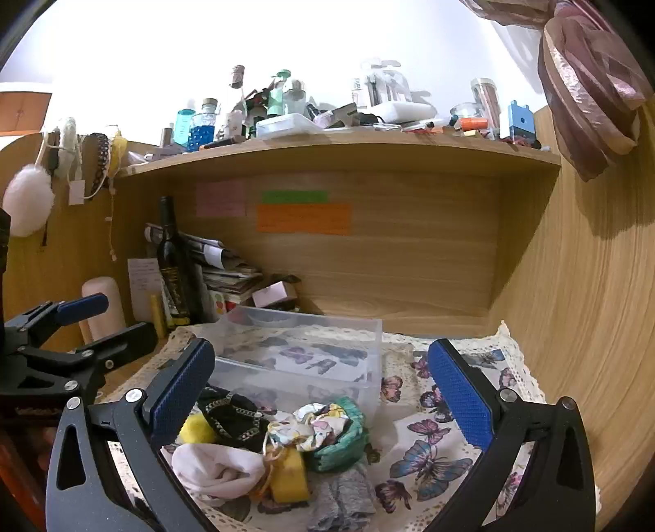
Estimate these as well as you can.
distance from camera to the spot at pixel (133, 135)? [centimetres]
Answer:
57.9 centimetres.
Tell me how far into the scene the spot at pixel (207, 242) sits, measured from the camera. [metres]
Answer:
0.442 metres.
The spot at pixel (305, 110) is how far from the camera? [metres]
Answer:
0.377 metres.
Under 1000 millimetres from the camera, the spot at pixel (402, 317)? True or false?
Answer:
True.
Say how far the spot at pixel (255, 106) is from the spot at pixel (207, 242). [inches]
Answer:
11.0 inches.
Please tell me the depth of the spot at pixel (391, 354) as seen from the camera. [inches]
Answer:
16.3 inches.
